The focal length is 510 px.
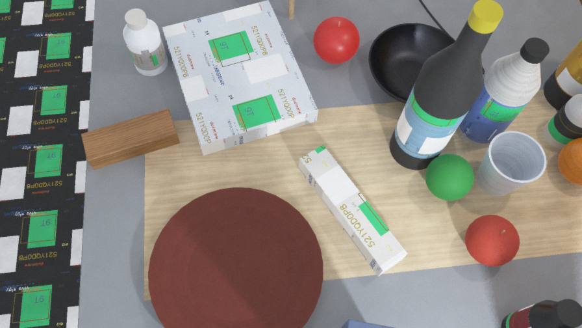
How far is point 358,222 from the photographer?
27.20 inches

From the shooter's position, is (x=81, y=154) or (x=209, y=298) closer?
(x=209, y=298)

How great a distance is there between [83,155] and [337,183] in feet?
3.349

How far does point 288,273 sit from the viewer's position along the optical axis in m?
0.690

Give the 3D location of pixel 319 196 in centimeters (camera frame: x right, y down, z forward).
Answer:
(4.2, 4.8, 74.0)

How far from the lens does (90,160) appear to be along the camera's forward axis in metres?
0.725

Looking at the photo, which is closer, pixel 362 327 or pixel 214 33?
pixel 362 327

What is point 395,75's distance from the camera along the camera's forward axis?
32.90 inches

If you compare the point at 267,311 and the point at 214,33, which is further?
the point at 214,33

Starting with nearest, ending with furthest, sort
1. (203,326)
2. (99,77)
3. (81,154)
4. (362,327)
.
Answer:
(362,327), (203,326), (99,77), (81,154)

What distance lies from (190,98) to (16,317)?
89.1 centimetres

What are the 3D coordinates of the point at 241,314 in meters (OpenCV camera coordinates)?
(-0.065, 0.196, 0.666)

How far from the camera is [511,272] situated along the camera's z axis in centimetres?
70.6

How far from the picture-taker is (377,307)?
2.230 ft

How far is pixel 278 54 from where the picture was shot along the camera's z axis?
809 mm

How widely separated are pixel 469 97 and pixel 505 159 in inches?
8.10

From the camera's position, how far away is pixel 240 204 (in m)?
0.722

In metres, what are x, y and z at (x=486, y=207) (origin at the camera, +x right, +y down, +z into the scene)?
(0.286, 0.064, 0.745)

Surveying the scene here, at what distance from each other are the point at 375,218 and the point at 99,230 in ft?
1.259

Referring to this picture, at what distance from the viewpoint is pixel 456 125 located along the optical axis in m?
0.655

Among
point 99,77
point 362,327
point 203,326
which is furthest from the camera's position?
point 99,77

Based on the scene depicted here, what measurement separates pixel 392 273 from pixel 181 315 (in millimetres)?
286

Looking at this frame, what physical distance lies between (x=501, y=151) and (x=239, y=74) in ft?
1.344
